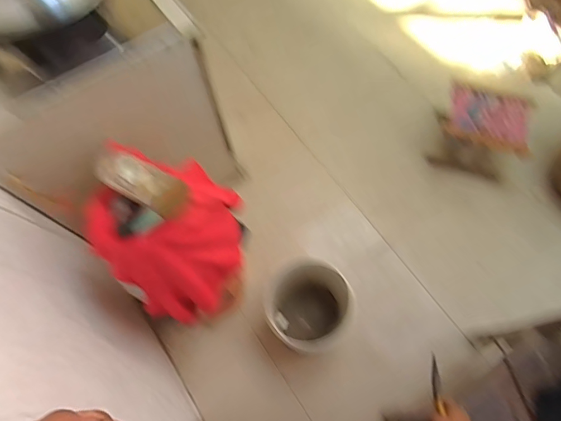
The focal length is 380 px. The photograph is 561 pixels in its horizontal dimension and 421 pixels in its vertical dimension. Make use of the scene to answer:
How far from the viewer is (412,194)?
160.6 cm

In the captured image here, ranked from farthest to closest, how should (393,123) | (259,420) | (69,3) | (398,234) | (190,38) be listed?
1. (393,123)
2. (398,234)
3. (259,420)
4. (190,38)
5. (69,3)

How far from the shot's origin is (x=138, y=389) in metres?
0.968

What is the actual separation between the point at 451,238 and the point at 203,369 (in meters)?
1.073

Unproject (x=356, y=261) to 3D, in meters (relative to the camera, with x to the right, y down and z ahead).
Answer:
(0.301, 0.198, 1.482)

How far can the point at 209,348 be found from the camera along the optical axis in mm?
1384

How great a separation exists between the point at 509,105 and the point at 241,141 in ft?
3.662

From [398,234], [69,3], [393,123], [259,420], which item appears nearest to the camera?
[69,3]

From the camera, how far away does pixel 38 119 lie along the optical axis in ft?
2.877

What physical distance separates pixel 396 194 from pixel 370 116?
448 millimetres

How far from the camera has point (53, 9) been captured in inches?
31.84

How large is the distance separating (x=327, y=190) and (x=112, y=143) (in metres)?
0.897

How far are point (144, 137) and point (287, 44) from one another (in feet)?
4.258

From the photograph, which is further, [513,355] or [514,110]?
[514,110]

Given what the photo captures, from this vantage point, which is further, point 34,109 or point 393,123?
point 393,123

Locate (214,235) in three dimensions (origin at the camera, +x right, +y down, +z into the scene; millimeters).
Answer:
(-158, 61, 925)

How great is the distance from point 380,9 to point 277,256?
1.360m

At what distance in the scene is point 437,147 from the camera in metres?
1.658

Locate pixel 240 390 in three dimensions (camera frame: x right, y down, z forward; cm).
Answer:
(-13.7, 62.4, 133.7)

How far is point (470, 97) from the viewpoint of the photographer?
1573mm

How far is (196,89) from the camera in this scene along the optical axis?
3.537ft

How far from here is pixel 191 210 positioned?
85.5 centimetres

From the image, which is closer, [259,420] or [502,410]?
[502,410]
